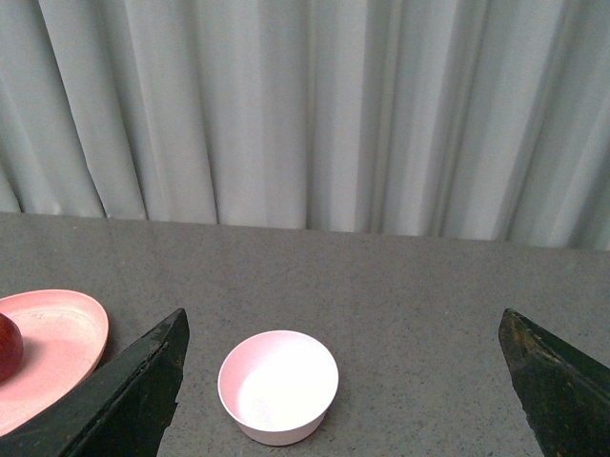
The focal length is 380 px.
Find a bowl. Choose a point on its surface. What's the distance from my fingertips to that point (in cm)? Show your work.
Where the fingertips would meet: at (335, 318), depth ≈ 10.0 cm
Bowl: at (278, 386), depth ≈ 42.4 cm
Forward = object depth − fingertip depth = 42.4 − 10.0 = 32.4 cm
Right of the fingertips ≈ -3.8 cm
Down from the fingertips ≈ 14.9 cm
Straight-line distance = √(forward² + right² + down²) = √(32.4² + (-3.8)² + 14.9²) = 35.9 cm
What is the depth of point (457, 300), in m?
0.55
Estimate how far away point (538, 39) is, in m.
0.54
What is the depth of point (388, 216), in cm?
74.8
